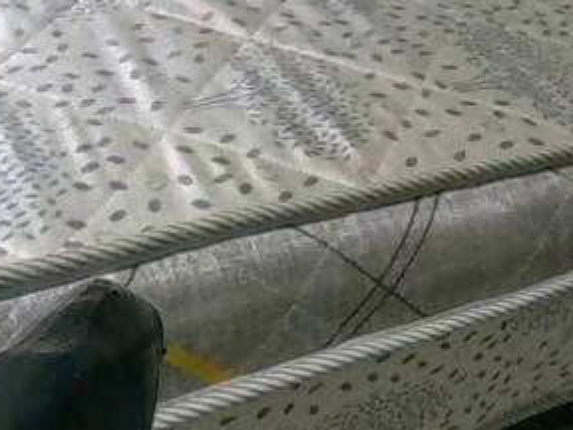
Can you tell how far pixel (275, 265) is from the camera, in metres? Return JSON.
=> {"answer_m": 0.346}
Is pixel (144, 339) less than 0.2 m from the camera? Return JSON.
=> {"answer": true}
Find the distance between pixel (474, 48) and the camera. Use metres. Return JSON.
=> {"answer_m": 0.487}
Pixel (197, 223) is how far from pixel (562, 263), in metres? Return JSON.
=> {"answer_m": 0.201}
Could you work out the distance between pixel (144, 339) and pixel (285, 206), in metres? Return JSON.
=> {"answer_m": 0.267}
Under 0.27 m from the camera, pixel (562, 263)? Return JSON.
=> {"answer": false}
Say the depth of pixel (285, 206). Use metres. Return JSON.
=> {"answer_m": 0.360}
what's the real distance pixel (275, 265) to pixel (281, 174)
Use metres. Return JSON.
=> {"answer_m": 0.051}
